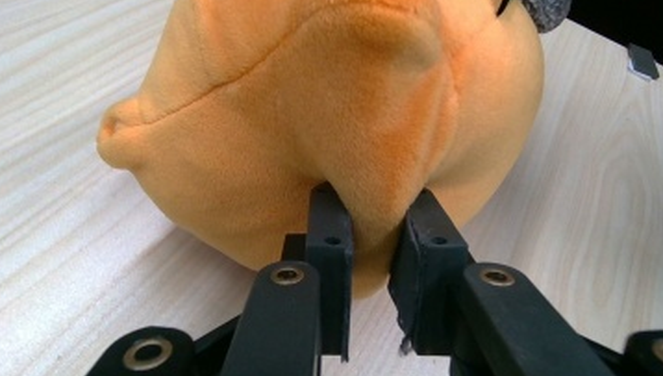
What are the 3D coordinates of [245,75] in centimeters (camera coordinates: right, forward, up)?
(-2.1, 9.9, 2.8)

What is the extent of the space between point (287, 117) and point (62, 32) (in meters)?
0.20

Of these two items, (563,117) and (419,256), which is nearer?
(419,256)

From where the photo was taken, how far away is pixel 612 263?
0.654 ft

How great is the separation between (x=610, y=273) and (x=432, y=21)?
18.6cm

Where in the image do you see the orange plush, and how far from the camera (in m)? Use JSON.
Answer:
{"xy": [330, 112], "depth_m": 0.079}

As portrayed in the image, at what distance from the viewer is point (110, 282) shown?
14.3cm

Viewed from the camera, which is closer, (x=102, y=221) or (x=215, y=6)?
(x=215, y=6)

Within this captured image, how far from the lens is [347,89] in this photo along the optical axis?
0.247ft

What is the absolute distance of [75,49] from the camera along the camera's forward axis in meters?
0.21

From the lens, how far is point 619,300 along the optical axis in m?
0.19

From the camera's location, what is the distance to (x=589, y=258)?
0.20 meters

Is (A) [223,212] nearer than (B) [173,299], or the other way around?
(A) [223,212]

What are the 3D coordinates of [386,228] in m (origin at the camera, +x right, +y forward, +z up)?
(0.012, 0.089, -0.009)

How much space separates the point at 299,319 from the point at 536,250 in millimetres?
169

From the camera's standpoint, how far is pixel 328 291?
7.8cm

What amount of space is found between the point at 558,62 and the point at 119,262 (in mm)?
331

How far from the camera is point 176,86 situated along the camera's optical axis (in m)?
0.09
